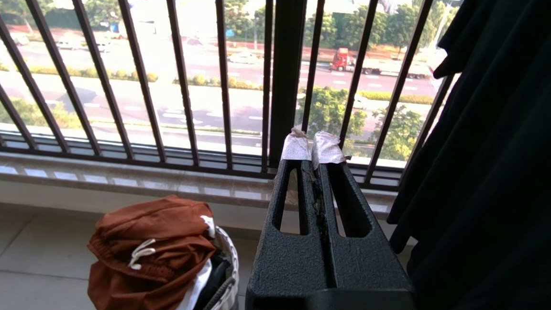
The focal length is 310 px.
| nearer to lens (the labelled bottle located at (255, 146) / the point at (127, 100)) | not found |
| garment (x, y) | (148, 247) |
